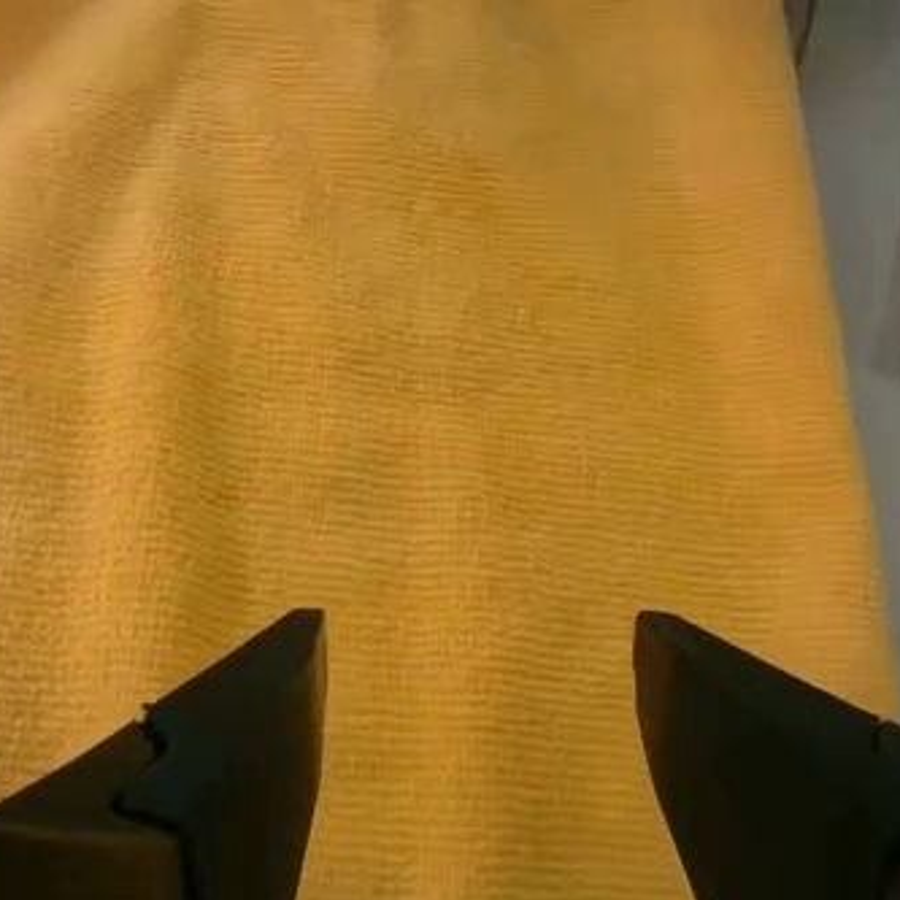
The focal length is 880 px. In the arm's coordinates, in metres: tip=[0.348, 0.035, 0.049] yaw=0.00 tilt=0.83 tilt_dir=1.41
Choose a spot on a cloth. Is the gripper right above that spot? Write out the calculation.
Cloth: pixel (336, 328)
Going straight down, the gripper lands at: (426, 716)
Offset right in the image ≈ -0.017 m
Offset up in the image ≈ 0.072 m
Image right, in the arm's axes = (cos(yaw), sin(yaw)) = (cos(0.00), sin(0.00)) = (1.000, 0.000)
Image up, in the arm's axes = (-sin(yaw), cos(yaw)) = (0.000, 1.000)
Move = offset right × image right + offset up × image up = -0.017 × (1.000, 0.000) + 0.072 × (0.000, 1.000) = (-0.017, 0.072) m
Goal = tip + move = (0.348, 0.035) + (-0.017, 0.072) = (0.331, 0.107) m
Distance to move = √((-0.017)² + 0.072²) = 0.074 m
Lined up (within 0.02 m)? 0.074 ≥ 0.02, so no
